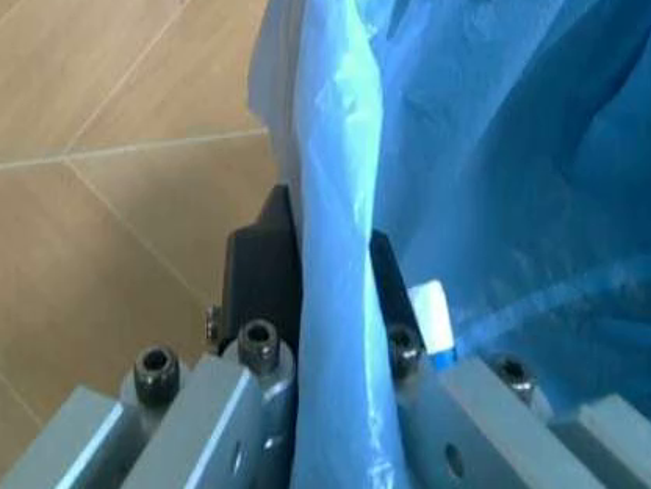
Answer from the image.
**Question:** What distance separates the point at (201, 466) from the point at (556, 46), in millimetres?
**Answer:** 187 mm

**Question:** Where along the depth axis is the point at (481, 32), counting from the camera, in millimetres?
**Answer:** 191 mm

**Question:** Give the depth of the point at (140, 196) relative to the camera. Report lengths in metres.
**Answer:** 0.447 m

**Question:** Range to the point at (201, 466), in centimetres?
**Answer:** 6.8 cm

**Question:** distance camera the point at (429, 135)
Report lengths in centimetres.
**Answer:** 21.5 cm

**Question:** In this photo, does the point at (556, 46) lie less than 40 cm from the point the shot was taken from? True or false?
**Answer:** true

